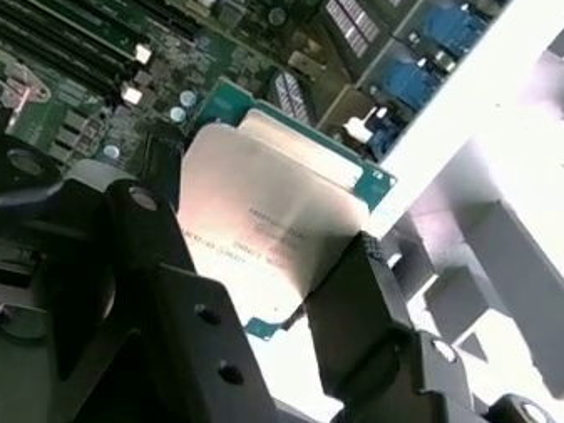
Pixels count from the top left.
**Question:** If I drew a straight line from point x=42, y=256 to the cpu at x=270, y=213, how long would it be, in m? Roughly is fine. Digits only.
**Answer:** 0.06

**Question:** Estimate the distance from the camera to the cpu at x=270, y=213. Use m. Roughly is fine. Digits only.
**Answer:** 0.15

**Question:** Could you estimate how far point x=134, y=99 is from the camera, in m? Roughly is fine. Digits only.
**Answer:** 0.32

**Question:** Is the distance from the camera to point x=266, y=403 greater than the distance to point x=225, y=188? (Y/N)
**Answer:** N

